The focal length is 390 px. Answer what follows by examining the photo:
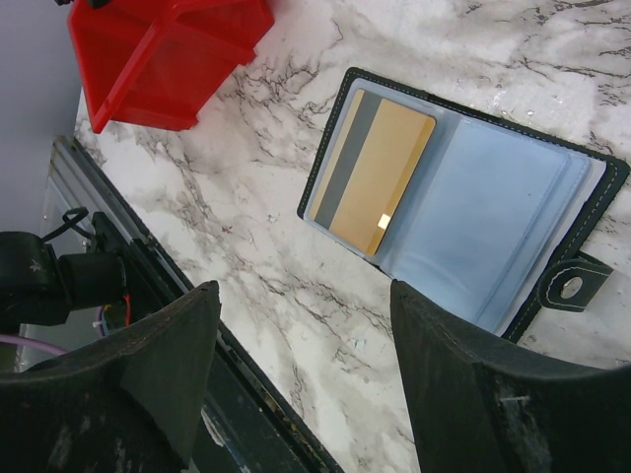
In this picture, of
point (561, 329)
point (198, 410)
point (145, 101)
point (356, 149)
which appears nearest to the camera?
point (198, 410)

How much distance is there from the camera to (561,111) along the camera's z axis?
0.176m

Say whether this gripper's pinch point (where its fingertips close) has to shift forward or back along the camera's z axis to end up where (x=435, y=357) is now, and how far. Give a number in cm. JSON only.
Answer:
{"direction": "back", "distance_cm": 5.9}

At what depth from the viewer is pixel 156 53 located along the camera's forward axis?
26.0 centimetres

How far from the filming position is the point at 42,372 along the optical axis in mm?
66

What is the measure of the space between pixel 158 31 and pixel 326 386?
26.3 centimetres

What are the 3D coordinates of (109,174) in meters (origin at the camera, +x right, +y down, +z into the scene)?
(-0.262, -0.081, 0.482)

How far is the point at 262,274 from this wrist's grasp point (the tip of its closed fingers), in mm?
168

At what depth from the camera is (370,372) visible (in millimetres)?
252

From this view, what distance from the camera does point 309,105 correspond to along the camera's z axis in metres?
0.271

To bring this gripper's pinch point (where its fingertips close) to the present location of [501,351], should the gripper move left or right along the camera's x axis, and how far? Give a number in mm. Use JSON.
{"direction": "right", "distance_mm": 43}

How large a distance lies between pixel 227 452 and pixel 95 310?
0.296 m

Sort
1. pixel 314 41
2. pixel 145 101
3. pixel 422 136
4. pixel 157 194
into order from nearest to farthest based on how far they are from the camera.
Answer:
pixel 422 136, pixel 314 41, pixel 145 101, pixel 157 194

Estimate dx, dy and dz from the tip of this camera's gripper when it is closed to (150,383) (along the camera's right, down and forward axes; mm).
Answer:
(-33, 14, -61)

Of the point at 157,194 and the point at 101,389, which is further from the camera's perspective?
the point at 157,194

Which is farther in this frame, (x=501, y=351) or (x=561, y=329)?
(x=561, y=329)

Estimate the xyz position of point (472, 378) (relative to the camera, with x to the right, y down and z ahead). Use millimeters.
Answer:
(27, 25, 68)

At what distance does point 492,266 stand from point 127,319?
0.411m

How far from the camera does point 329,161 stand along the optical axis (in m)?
0.244

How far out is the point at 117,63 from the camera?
347 mm

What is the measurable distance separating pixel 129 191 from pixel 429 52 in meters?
0.373

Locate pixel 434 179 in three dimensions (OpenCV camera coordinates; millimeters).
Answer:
(61, -32, 205)

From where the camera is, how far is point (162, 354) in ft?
0.310

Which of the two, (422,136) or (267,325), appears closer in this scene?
(422,136)

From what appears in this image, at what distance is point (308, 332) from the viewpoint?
0.285 meters

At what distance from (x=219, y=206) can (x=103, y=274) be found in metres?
0.183

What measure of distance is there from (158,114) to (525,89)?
0.881 feet
